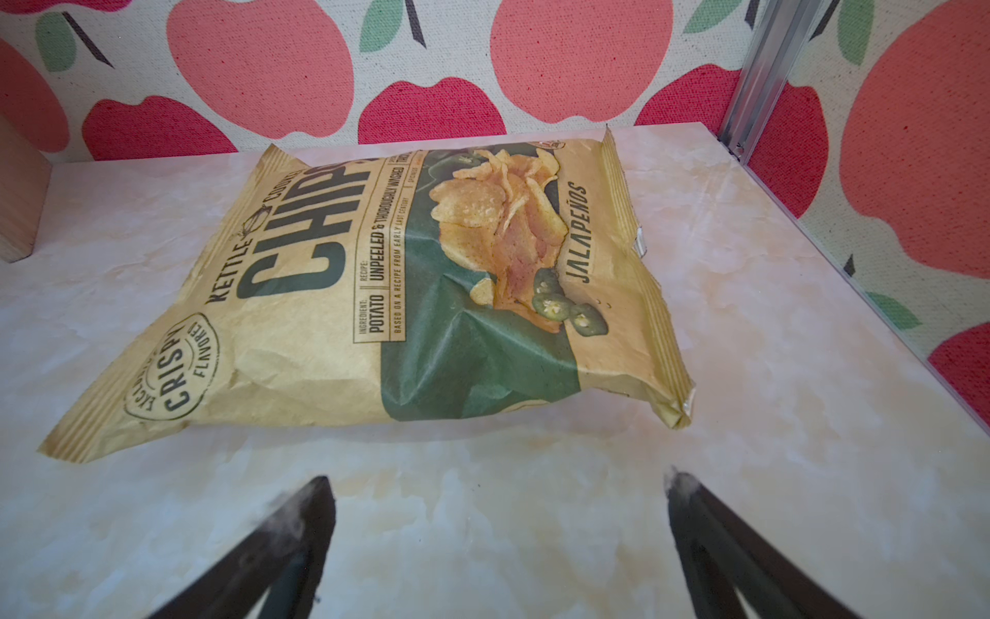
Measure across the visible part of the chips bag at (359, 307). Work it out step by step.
Physical size ≈ 14.2 cm
Opposite edges: (351, 161), (366, 422)
Apparent size = √((366 - 351)² + (422 - 161)²) = 261 px
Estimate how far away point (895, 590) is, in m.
0.14
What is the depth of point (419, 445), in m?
0.18
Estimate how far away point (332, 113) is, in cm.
41.5
